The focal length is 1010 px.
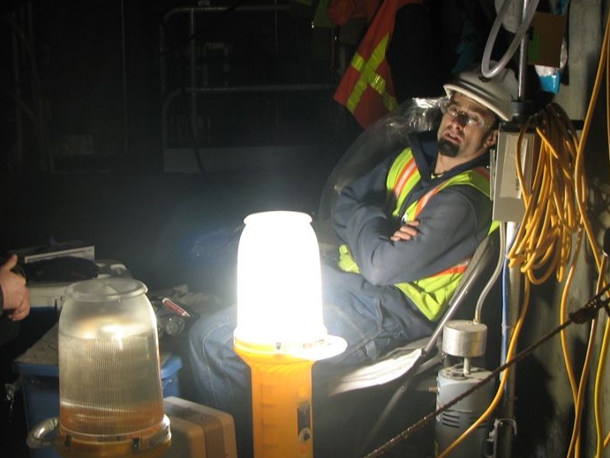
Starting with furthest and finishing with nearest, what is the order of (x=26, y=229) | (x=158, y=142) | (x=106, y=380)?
(x=158, y=142), (x=26, y=229), (x=106, y=380)

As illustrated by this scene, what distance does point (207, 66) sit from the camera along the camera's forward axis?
7.81 m

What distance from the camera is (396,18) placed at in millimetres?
4250

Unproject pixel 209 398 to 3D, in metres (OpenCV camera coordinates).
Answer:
(-0.34, 0.61, 3.57)

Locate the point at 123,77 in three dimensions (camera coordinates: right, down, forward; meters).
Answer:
(-1.30, -1.09, 7.18)

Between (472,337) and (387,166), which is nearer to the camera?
(472,337)

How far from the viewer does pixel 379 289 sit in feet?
11.7

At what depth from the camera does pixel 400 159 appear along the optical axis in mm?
3817

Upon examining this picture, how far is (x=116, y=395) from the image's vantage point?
83.0 inches

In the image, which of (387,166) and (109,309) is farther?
(387,166)

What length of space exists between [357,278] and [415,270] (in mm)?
301

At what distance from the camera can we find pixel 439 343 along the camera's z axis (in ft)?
10.9

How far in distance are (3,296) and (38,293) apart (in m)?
0.39

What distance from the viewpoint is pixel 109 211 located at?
597cm

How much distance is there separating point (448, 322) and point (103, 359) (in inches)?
52.8

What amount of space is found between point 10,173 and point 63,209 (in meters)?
0.74

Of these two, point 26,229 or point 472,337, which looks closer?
point 472,337

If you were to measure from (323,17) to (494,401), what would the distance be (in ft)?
9.74

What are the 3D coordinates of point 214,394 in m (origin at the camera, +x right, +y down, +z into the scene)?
(-0.32, 0.59, 3.54)

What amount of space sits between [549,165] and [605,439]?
730mm

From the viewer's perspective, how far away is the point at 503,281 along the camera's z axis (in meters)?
2.92

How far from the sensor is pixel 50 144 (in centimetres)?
707

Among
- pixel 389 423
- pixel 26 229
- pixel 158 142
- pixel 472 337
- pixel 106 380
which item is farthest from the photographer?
pixel 158 142
